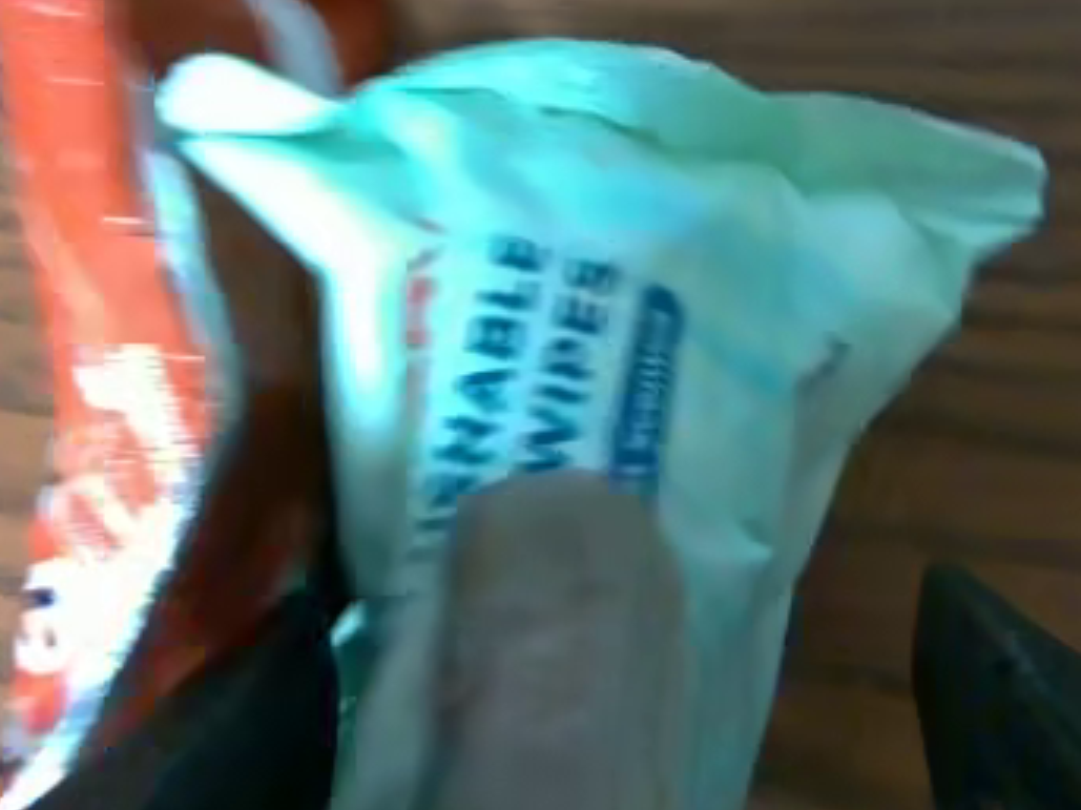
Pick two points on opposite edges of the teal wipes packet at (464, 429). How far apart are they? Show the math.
Actual span ≈ 5.7 cm
Endpoints: (357, 652), (650, 48)
Apparent span = sqrt((650 - 357)^2 + (652 - 48)^2) = 671 px
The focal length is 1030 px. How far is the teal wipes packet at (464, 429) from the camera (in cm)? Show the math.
Distance = focal length * actual span / apparent span = 1030 * 5.7 / 671 = 8.7 cm
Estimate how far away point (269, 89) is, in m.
0.088
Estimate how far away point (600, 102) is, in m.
0.089
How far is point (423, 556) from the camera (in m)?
0.077
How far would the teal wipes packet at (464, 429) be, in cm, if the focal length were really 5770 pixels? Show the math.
Distance = focal length * actual span / apparent span = 5770 * 5.7 / 671 = 49.0 cm
